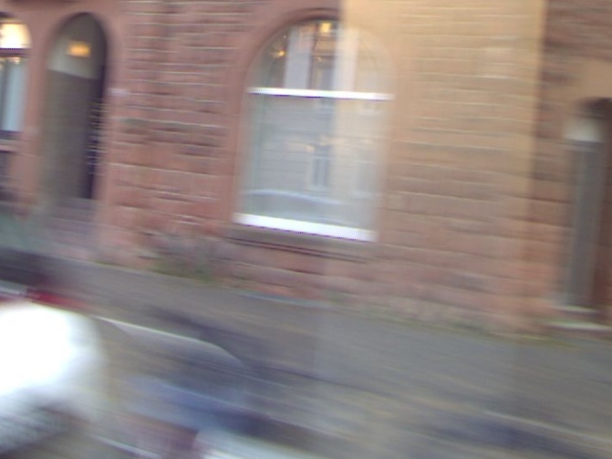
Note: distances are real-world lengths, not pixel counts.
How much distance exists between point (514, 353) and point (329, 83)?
15.4 ft

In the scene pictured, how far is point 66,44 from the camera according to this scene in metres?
14.3

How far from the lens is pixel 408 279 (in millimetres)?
11471

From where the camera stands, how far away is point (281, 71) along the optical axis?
13049 millimetres

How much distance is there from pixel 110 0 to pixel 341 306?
570 centimetres

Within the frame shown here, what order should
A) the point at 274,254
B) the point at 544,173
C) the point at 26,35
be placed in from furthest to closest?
1. the point at 26,35
2. the point at 274,254
3. the point at 544,173

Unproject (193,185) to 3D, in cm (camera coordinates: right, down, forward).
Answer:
(-162, -61, 1274)

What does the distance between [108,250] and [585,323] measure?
666 cm

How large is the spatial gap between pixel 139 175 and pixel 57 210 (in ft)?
7.52

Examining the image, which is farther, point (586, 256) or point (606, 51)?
point (586, 256)

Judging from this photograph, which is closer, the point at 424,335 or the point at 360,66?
the point at 424,335

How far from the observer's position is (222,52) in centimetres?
1265

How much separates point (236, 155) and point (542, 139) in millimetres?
4014

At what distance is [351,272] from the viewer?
11765 mm

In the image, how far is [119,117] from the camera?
13206 millimetres

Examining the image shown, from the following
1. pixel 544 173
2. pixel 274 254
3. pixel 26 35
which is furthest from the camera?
pixel 26 35

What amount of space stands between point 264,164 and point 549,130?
380 centimetres

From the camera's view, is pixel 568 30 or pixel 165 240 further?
pixel 165 240

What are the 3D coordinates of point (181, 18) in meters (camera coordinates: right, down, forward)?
(-1.84, -2.97, 12.94)

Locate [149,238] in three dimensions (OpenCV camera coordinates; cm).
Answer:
(-233, 12, 1309)

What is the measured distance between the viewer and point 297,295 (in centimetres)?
1203

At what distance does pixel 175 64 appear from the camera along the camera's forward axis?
1300cm

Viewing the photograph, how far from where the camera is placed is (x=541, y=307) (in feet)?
37.1
